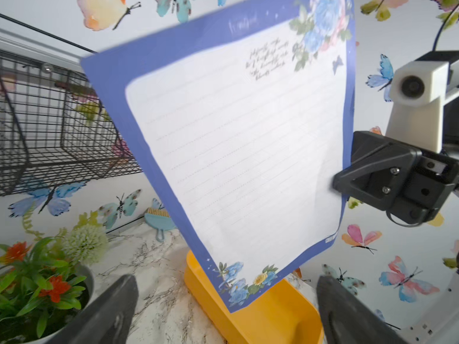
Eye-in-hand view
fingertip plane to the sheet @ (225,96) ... 0.058 m
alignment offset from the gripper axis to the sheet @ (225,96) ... 0.000 m right, then 0.072 m up
